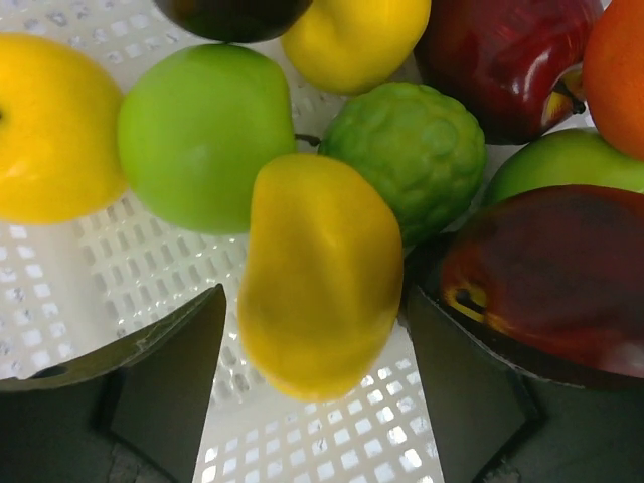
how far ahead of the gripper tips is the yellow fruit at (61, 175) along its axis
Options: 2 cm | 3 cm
3 cm
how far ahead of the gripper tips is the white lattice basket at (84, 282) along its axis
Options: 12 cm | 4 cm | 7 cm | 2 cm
4 cm
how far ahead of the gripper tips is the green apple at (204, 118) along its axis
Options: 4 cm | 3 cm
4 cm
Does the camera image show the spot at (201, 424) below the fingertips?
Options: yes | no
yes
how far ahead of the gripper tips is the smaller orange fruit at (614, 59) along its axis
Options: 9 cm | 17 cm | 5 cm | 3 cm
5 cm
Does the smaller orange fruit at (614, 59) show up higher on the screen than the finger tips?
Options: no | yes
yes
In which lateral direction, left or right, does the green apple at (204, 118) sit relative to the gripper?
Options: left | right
left
